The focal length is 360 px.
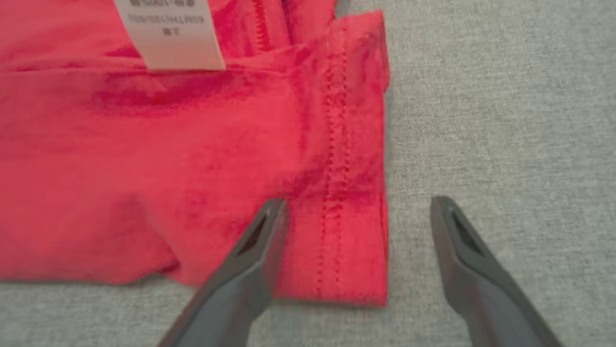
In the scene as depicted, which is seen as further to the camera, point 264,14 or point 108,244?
point 264,14

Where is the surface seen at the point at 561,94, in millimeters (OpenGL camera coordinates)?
(94, 29, -122)

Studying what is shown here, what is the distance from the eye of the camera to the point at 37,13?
20.5cm

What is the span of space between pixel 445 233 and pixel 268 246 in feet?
0.15

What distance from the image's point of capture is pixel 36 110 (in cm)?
14.4

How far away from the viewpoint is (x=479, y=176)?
114mm

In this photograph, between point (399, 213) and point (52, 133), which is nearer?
point (399, 213)

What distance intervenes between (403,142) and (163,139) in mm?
85

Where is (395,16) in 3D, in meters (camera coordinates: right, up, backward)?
(0.040, 0.071, -0.160)

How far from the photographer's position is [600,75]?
0.405ft

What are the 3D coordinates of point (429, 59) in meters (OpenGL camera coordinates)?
(0.050, 0.047, -0.142)

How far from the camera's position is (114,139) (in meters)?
0.14

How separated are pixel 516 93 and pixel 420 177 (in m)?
0.05

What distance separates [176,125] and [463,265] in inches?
4.15

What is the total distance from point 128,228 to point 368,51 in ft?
0.31

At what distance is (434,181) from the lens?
116 mm

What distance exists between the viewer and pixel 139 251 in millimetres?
117

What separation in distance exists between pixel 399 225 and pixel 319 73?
54mm

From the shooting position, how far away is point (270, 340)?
10.4 cm

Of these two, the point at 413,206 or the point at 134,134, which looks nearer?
the point at 413,206

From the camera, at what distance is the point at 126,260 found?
11.7cm
